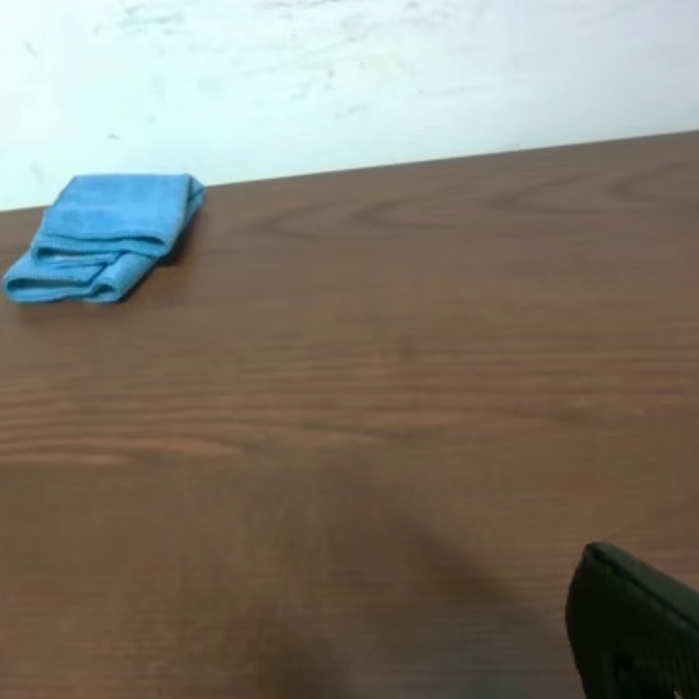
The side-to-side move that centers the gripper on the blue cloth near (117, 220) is 12 cm left.
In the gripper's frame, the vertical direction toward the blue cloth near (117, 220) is down.
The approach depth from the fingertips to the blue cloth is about 41 cm.
